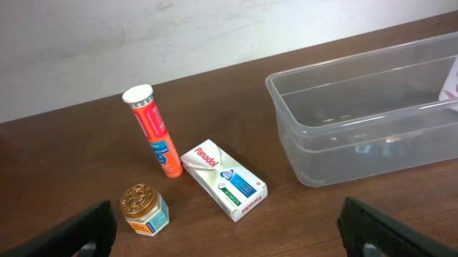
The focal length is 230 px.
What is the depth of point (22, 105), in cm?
60.3
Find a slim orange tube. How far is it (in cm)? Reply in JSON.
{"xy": [137, 96], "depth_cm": 25.5}
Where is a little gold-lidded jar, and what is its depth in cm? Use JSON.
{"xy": [144, 206], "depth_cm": 24.3}
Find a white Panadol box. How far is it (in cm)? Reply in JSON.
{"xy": [236, 188], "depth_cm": 26.7}
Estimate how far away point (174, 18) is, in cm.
54.1
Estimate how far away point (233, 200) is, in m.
0.256
